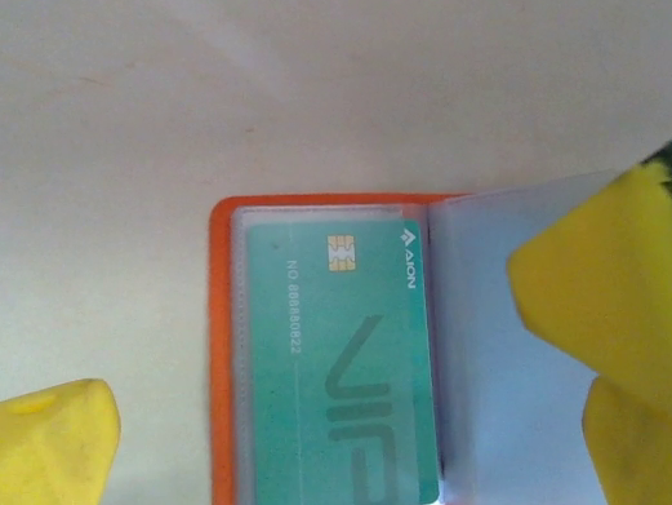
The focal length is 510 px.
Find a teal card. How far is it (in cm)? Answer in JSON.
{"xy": [345, 447], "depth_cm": 15.3}
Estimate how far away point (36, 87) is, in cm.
15.3
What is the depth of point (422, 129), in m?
0.180
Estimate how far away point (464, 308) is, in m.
0.165
